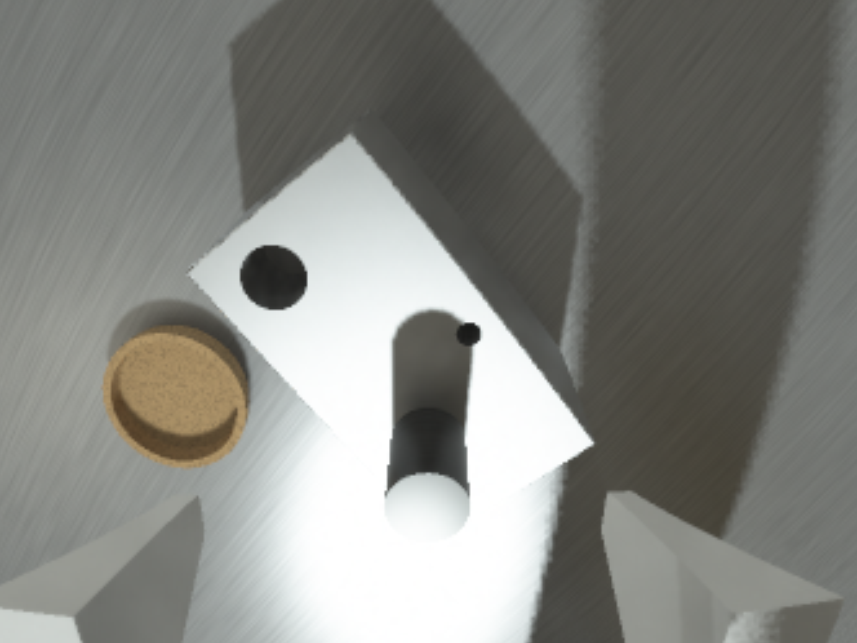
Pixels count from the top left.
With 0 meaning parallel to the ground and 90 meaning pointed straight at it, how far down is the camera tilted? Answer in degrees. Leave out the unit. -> 68
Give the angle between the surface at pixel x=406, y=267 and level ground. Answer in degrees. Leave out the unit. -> 0
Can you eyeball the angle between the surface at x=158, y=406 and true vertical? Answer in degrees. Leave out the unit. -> 90
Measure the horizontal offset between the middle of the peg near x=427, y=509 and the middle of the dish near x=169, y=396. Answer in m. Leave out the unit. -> 0.097
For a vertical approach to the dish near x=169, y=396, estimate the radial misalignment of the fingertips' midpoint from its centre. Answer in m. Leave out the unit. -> 0.103
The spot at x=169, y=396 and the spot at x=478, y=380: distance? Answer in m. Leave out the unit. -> 0.135
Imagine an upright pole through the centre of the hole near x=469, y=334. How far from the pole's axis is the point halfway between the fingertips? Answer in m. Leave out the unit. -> 0.015
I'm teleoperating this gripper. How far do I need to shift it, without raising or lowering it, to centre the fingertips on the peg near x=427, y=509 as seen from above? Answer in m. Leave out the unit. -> 0.030
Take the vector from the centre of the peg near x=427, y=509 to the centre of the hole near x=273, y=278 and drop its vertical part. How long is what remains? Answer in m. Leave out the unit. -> 0.062
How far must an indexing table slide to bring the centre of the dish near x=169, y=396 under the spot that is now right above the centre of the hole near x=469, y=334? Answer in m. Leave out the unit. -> 0.117
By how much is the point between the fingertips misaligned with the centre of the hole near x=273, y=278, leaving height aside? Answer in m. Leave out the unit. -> 0.040
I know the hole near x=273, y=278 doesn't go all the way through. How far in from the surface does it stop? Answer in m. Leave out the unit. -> 0.030
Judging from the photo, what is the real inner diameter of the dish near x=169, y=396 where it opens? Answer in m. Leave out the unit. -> 0.050
